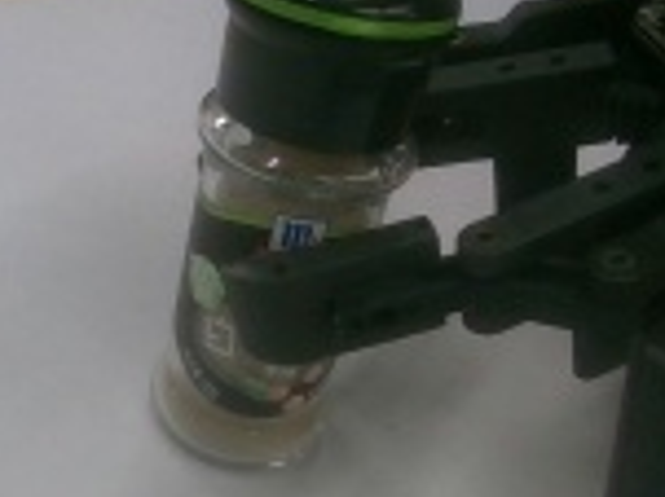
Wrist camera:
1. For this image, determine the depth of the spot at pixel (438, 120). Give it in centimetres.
21.7 centimetres.
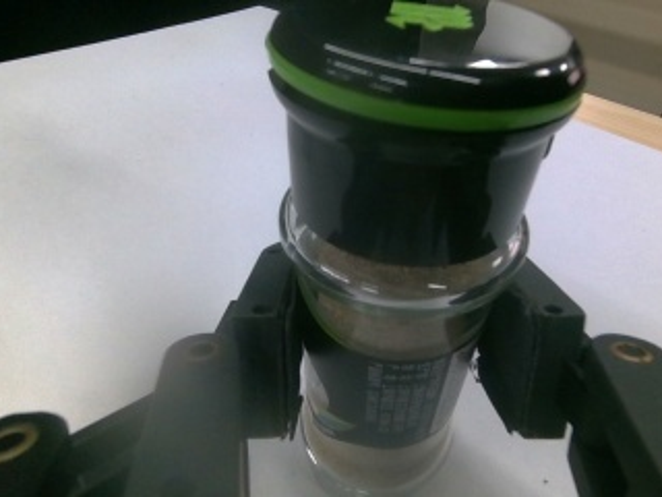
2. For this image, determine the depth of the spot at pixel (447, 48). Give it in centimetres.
4.4 centimetres.
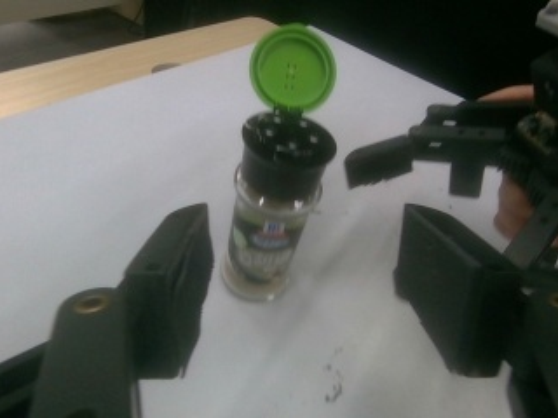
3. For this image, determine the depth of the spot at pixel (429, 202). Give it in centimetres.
32.5 centimetres.
